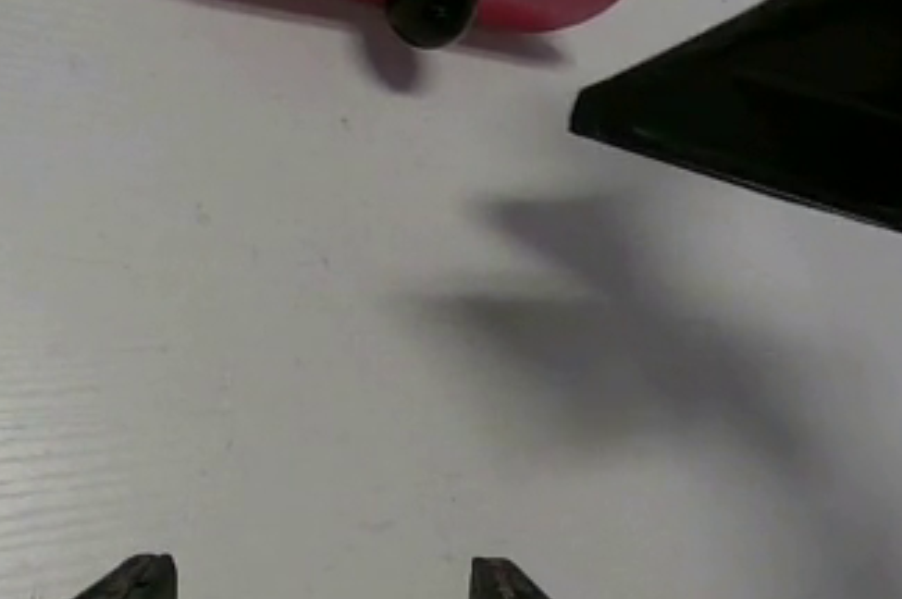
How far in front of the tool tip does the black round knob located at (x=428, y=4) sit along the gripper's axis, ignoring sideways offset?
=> 9.8in
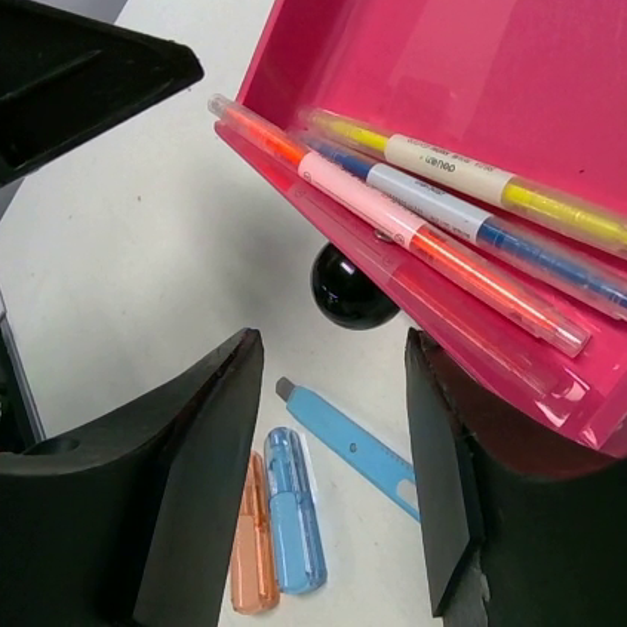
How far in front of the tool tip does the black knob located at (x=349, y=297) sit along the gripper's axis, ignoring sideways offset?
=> 0.9in
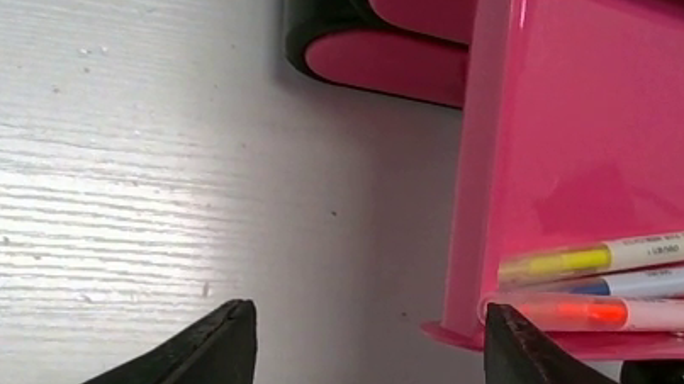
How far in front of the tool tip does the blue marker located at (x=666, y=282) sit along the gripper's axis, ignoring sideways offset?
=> 1.8in
